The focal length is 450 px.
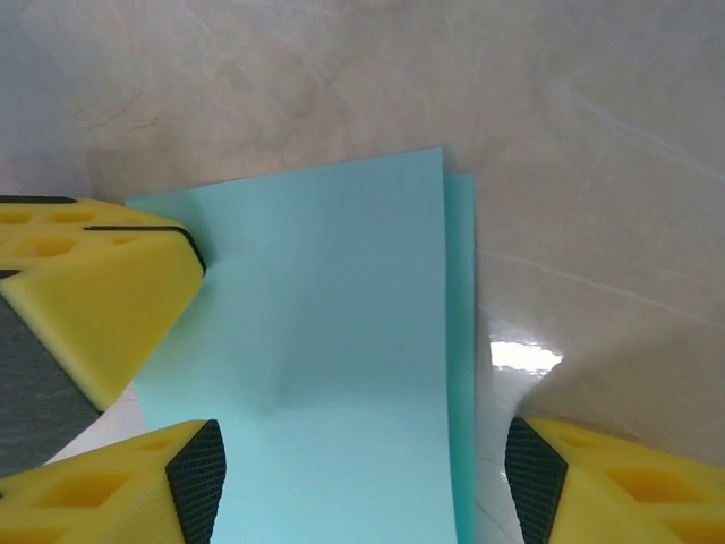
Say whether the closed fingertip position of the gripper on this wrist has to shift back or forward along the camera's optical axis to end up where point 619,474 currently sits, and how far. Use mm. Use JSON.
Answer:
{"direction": "back", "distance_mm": 25}

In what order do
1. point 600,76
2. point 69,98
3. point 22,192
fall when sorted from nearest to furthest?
1. point 600,76
2. point 69,98
3. point 22,192

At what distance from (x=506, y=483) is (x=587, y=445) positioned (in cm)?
3.1

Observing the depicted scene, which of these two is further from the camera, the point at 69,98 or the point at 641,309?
the point at 69,98

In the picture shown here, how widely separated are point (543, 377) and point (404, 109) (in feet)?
0.183

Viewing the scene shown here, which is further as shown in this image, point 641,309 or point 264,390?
point 264,390

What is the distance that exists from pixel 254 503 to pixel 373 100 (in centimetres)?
14.1

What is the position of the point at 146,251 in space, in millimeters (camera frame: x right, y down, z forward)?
(-47, -5, 98)

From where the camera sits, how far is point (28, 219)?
0.107 m

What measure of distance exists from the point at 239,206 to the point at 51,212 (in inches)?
1.92

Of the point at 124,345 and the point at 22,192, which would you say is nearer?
the point at 124,345

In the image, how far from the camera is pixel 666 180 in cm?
6.3

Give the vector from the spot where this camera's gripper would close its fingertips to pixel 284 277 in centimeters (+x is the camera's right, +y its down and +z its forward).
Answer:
(-1.9, -3.4, 1.3)

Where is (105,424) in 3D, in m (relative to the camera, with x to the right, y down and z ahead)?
(-0.109, 0.066, 0.192)

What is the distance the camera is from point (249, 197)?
0.102 metres

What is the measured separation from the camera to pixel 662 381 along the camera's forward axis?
0.243ft

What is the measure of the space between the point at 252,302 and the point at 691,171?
3.70 inches

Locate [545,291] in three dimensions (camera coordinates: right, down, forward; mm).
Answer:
(33, 3, 78)

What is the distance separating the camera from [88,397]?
0.091 meters

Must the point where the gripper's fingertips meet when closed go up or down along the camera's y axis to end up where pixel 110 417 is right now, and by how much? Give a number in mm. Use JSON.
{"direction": "down", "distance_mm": 26}

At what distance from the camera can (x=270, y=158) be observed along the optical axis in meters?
0.094

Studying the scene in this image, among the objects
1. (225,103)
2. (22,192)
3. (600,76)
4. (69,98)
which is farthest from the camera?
(22,192)

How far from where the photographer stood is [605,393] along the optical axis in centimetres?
8.0

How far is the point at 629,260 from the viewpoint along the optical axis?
0.227 feet

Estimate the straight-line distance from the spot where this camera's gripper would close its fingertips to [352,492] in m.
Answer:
0.044

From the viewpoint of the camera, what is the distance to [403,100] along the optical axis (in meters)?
0.076
